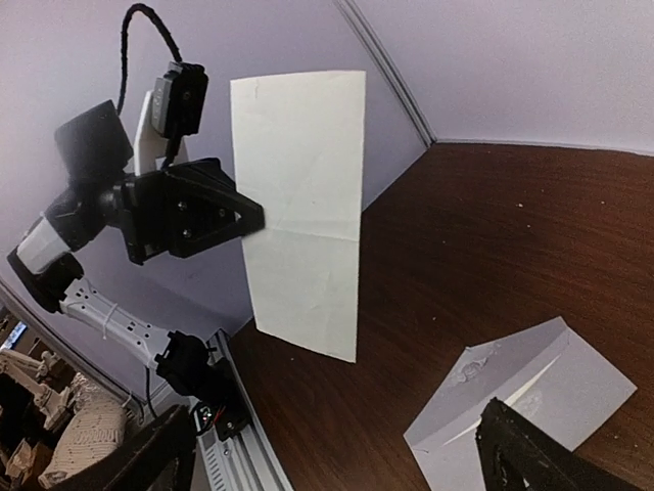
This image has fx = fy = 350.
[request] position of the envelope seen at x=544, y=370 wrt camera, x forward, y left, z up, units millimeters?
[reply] (300, -222, -133)
